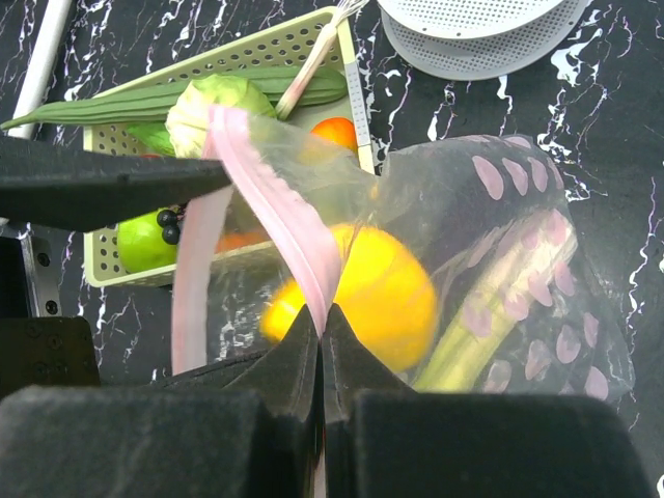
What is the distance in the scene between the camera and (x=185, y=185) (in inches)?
6.29

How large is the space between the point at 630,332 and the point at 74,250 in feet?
1.957

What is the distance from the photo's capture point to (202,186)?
0.165 m

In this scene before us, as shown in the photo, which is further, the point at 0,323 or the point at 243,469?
the point at 0,323

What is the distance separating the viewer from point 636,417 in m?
0.342

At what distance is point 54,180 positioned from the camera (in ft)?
0.442

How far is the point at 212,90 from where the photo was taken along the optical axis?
1.243 ft

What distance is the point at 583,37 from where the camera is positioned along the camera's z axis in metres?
0.411

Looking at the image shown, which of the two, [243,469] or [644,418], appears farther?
[644,418]

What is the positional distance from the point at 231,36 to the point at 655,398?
558mm

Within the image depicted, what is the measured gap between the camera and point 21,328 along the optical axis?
6.02 inches

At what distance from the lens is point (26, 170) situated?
131mm

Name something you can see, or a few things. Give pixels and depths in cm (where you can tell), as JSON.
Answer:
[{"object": "pale green leek stalk", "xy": [487, 311]}, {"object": "pale-green basket", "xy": [240, 57], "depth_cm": 44.4}]

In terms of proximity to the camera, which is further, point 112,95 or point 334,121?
point 112,95

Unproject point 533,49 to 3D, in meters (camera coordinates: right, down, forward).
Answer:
(0.187, -0.185, 0.417)

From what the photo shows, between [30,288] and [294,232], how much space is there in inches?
4.42

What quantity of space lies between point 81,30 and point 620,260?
72.1cm

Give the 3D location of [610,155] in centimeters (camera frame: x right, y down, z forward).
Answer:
(23.8, -8.0, 38.4)
